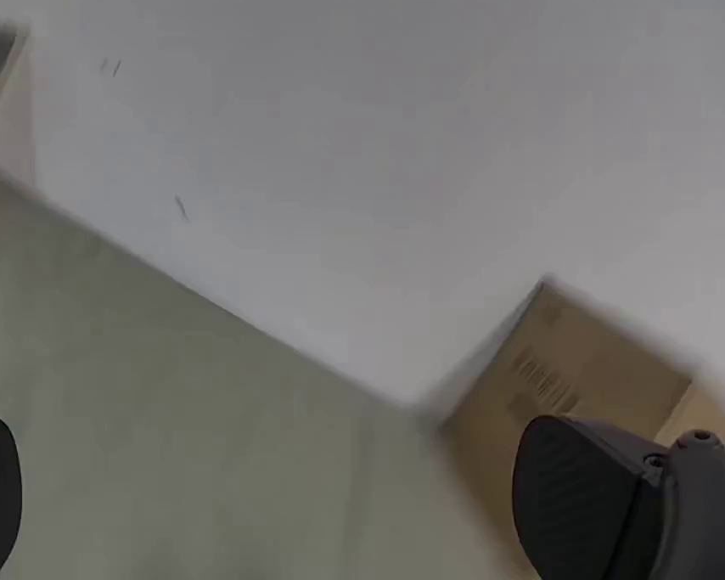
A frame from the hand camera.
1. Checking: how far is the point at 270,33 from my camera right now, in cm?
roughly 100.1 cm
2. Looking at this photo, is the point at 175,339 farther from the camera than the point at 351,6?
no
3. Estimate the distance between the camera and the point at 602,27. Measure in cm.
roughly 112.2 cm
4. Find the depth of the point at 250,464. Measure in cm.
roughly 67.9 cm
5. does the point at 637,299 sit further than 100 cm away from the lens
yes
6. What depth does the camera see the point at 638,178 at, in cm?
roughly 126.7 cm
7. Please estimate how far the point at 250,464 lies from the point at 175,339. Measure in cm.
roughly 30.4 cm
